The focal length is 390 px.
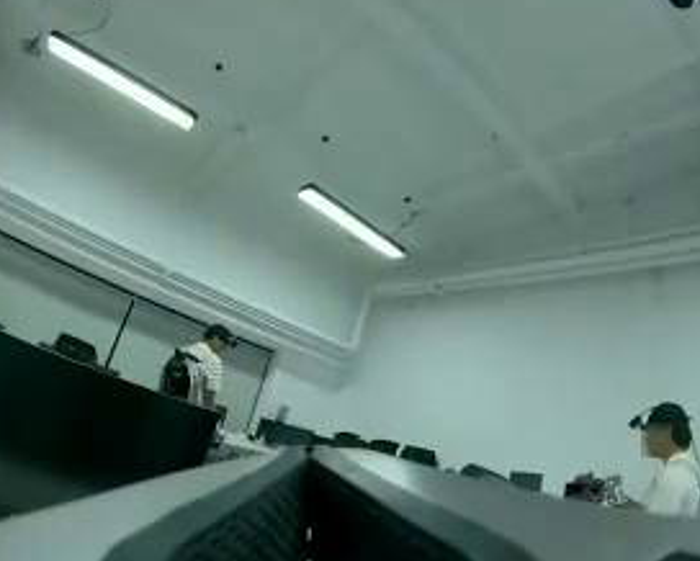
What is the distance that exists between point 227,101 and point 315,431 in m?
3.697

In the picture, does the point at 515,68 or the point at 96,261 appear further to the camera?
the point at 96,261

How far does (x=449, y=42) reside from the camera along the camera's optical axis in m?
2.101

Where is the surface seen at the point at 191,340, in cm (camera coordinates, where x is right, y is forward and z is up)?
(-167.2, 390.0, -66.4)

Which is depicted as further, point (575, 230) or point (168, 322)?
point (168, 322)

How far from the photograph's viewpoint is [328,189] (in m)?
3.804

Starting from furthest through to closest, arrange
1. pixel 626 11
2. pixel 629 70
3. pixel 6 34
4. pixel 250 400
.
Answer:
pixel 250 400 > pixel 6 34 > pixel 629 70 > pixel 626 11

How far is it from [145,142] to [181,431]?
3.578 metres

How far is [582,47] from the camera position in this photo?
1.895m

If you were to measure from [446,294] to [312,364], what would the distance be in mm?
1761

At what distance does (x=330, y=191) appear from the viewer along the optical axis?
12.521ft

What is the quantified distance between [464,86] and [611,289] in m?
2.018

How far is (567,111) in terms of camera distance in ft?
7.655

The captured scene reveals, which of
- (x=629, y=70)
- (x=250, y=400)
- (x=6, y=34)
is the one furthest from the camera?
(x=250, y=400)

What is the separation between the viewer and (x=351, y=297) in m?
4.673

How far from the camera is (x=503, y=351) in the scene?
344.3 centimetres

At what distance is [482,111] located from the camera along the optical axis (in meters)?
2.411

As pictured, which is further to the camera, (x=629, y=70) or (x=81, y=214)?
(x=81, y=214)

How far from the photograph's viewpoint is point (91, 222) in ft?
10.027

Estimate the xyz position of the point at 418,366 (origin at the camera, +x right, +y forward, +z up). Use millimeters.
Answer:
(720, 4052, -904)

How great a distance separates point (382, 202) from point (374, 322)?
1.607 metres

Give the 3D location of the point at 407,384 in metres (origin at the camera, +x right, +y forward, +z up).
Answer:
(0.615, 4.040, -1.094)

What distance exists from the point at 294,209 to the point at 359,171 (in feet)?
3.343
